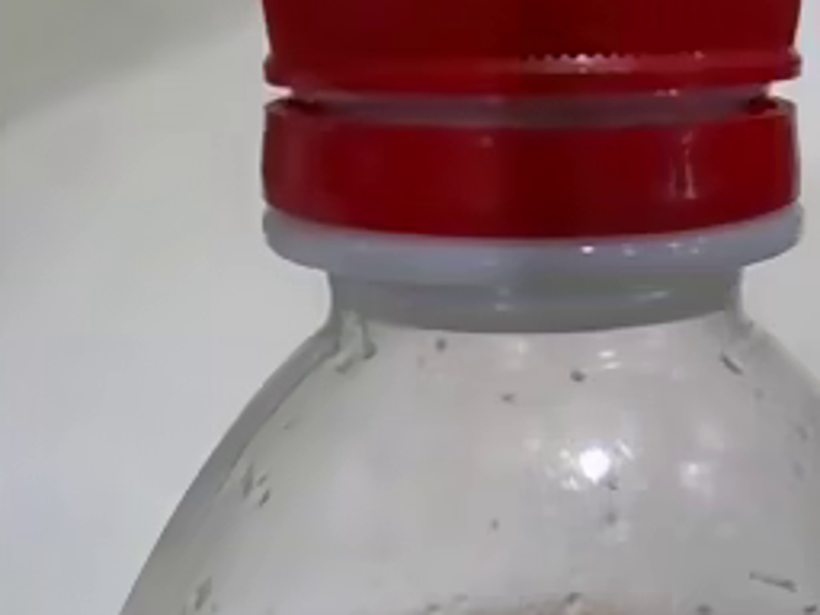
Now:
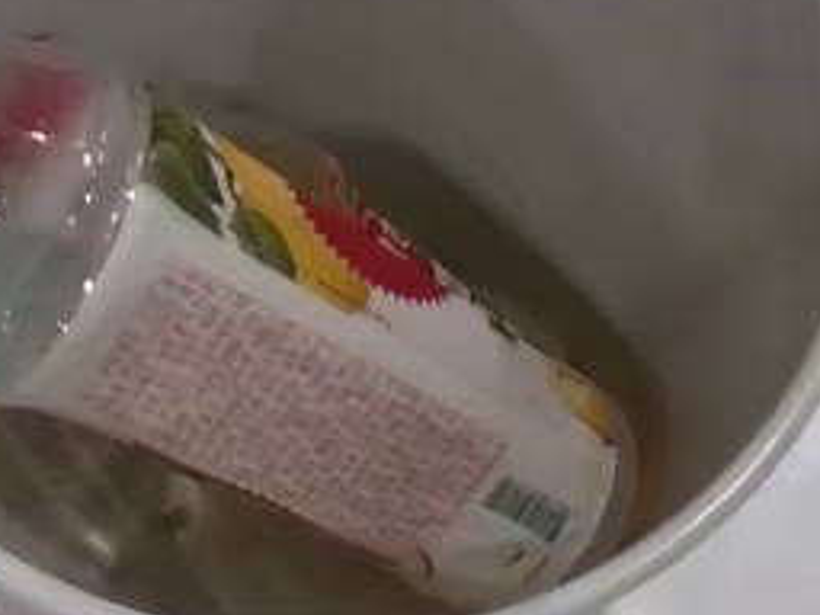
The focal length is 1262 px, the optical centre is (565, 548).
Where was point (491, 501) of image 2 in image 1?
out of view
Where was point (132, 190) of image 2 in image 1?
out of view
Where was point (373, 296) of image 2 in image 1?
out of view
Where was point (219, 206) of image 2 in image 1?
out of view
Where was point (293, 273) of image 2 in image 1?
out of view
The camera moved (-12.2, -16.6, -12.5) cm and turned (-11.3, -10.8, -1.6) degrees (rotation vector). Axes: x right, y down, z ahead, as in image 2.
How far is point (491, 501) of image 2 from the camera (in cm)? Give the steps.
Match in image 1: out of view, so can't triangulate
Depth: about 28.6 cm
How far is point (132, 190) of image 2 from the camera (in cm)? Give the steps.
Match in image 1: out of view, so can't triangulate
Depth: about 22.0 cm
